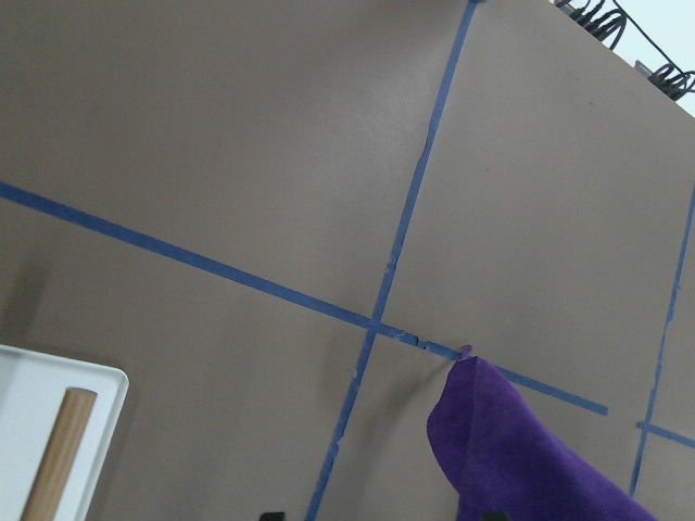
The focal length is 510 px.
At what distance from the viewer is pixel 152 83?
375 millimetres

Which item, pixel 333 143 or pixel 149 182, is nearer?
pixel 149 182

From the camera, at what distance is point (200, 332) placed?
385 millimetres

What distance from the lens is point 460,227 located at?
0.49 metres

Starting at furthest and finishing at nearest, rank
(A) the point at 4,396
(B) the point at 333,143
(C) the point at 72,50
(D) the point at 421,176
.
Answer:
(D) the point at 421,176
(B) the point at 333,143
(C) the point at 72,50
(A) the point at 4,396

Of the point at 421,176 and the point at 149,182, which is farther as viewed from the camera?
the point at 421,176

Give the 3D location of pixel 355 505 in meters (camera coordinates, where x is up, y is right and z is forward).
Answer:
(-0.210, 0.007, 0.437)

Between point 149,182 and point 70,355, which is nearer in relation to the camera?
point 70,355

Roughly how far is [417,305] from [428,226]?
76 mm

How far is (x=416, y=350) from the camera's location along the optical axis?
0.47 metres

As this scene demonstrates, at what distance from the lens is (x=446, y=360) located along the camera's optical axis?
48.3cm

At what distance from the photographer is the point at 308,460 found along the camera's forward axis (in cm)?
41.9

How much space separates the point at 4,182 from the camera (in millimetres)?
333

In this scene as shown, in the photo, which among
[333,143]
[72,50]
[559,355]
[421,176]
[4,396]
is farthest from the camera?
[559,355]

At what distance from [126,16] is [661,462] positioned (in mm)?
739

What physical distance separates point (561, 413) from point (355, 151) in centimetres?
35.9

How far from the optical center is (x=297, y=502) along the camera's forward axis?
1.359 feet

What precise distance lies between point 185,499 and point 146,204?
22.1 centimetres

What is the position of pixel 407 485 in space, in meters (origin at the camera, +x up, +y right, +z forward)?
(-0.203, 0.054, 0.460)

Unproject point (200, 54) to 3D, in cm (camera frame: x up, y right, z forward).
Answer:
(16.2, -11.4, 39.0)

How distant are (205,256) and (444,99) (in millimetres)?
275

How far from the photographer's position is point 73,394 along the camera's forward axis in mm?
257

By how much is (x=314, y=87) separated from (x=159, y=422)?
0.29m
